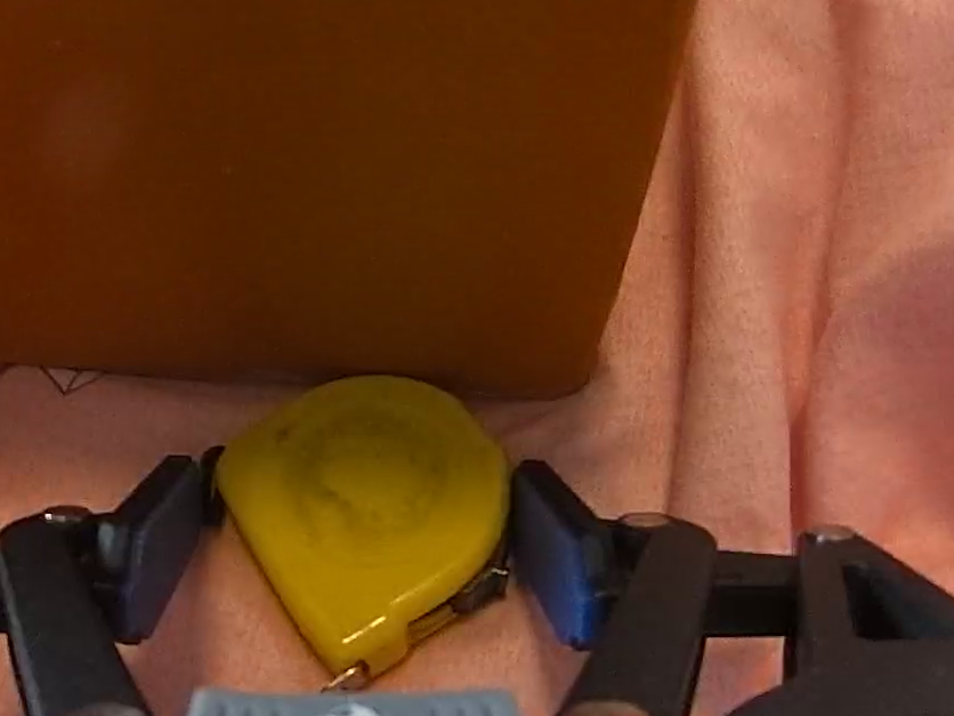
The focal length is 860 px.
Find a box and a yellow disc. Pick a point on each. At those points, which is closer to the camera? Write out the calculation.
Box: pixel (363, 142), depth: about 11.0 cm
Yellow disc: pixel (363, 497), depth: about 13.4 cm
Depths: 11.0 < 13.4
Closer to the camera: box
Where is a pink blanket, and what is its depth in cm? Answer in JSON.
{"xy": [953, 291], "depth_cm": 11.6}
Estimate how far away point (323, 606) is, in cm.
12.6
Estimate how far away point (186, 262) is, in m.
0.141
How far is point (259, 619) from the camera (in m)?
0.148
